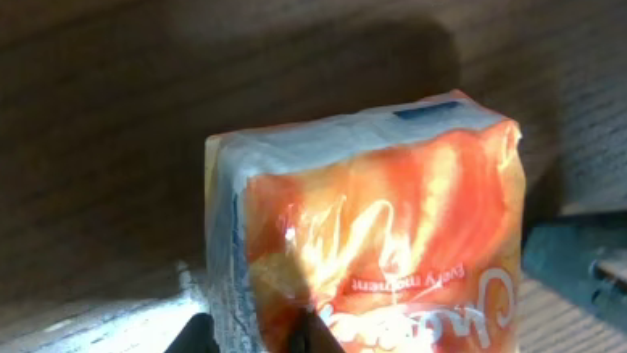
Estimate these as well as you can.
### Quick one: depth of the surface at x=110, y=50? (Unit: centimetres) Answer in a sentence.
Along the camera's viewing axis, the surface at x=110, y=50 is 8.4 cm out.

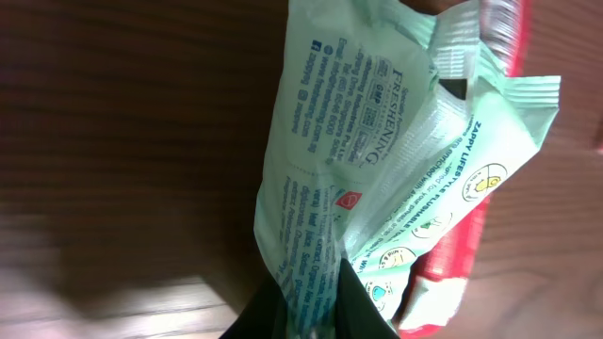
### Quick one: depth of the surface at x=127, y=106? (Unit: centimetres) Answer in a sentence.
Along the camera's viewing axis, the surface at x=127, y=106 is 7.6 cm out.

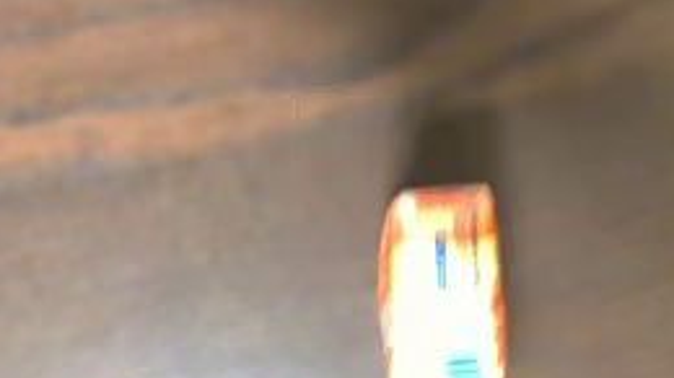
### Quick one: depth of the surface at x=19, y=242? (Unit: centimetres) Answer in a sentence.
Along the camera's viewing axis, the surface at x=19, y=242 is 26.6 cm out.

